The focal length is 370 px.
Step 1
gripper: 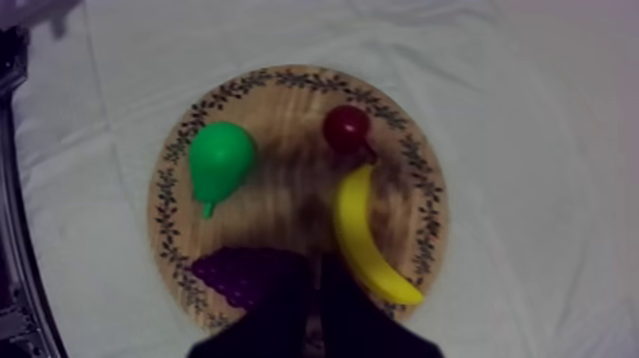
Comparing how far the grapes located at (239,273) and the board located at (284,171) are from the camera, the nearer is the grapes.
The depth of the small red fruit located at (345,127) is 13.5 in.
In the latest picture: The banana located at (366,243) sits 12.9 in from the camera.
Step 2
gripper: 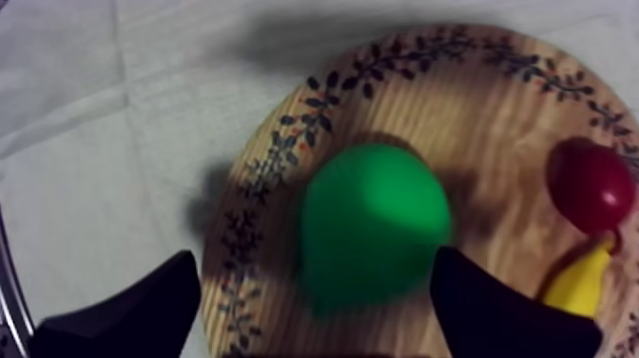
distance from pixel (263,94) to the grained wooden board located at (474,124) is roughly 4.3 in
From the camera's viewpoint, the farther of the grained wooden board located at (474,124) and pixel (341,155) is the grained wooden board located at (474,124).
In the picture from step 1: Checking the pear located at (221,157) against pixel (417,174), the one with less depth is the pear located at (221,157).
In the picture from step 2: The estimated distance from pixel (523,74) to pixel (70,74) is 10.7 in.
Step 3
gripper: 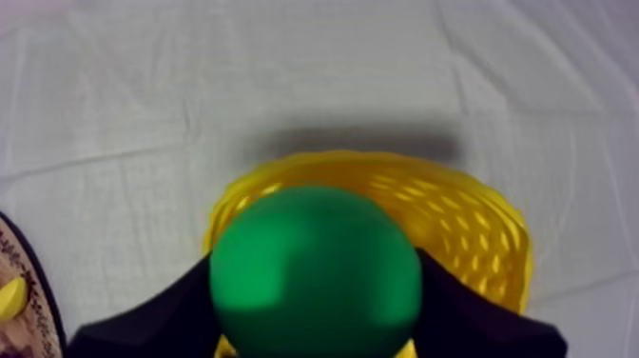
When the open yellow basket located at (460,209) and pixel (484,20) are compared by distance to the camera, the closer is the open yellow basket located at (460,209).
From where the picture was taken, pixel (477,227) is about 8.4 in away.
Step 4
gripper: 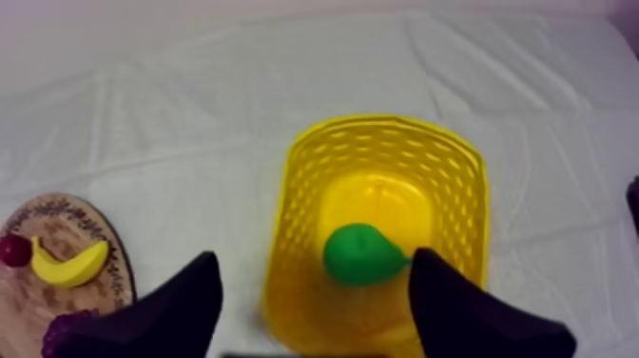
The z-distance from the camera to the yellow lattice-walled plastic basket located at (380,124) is 12.8 in.
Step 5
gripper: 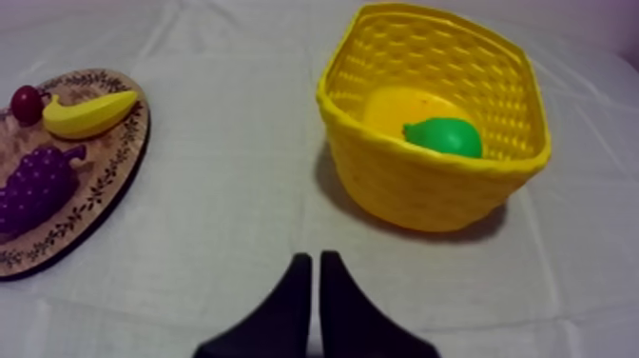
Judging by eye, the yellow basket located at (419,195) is 10.0 in from the camera.
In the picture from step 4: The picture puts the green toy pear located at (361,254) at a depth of 13.4 in.
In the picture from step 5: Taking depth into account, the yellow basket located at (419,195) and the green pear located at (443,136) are 2.8 in apart.
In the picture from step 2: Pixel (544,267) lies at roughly 7.3 in from the camera.
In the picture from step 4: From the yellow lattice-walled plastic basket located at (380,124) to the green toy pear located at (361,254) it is 4.8 in.
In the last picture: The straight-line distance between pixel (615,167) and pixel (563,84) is 6.5 in.
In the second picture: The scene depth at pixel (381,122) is 7.1 in.
